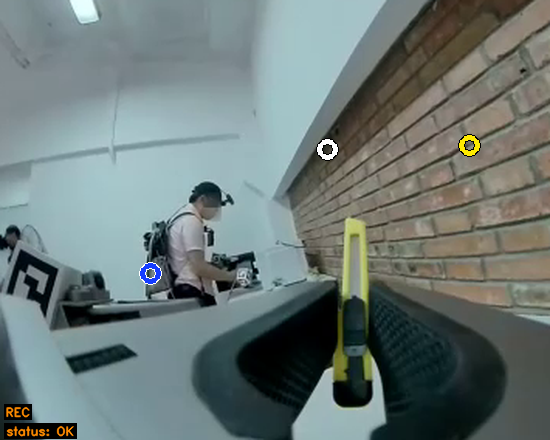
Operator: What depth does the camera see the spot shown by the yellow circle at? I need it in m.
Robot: 0.33 metres
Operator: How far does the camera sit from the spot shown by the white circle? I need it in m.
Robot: 1.07 metres
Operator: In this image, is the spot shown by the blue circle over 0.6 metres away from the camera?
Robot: yes
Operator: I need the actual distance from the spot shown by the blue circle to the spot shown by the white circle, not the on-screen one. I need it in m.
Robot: 1.11 metres
